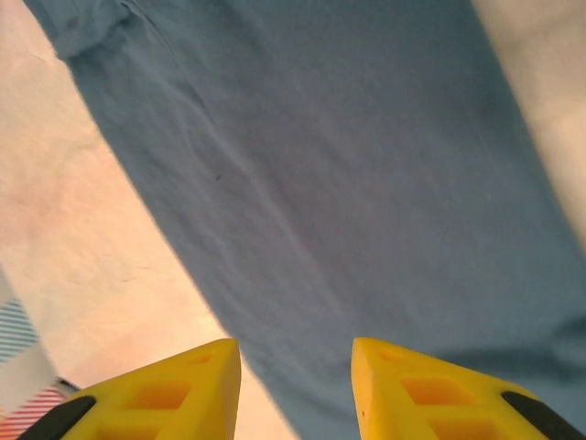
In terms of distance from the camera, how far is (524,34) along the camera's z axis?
11.3cm

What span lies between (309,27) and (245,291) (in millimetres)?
160

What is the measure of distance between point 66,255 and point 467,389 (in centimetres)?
41.2

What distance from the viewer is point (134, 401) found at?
0.217 feet

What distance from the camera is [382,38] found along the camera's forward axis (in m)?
0.135

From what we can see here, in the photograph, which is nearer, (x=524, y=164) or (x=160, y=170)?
(x=524, y=164)

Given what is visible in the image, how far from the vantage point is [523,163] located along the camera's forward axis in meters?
0.126

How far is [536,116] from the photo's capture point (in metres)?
0.119

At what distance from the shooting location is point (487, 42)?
4.66 inches

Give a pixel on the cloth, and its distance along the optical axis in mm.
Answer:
(347, 165), 163 mm

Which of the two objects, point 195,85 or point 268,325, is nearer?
point 195,85

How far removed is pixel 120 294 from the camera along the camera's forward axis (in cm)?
34.3

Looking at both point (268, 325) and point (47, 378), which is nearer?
point (268, 325)

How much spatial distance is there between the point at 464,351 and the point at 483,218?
2.66 inches

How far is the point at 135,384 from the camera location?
0.068 meters

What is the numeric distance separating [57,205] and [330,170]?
0.300 metres

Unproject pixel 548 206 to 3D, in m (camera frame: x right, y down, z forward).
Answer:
(0.093, -0.005, 0.127)

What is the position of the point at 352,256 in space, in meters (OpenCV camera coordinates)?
(0.032, 0.017, 0.181)
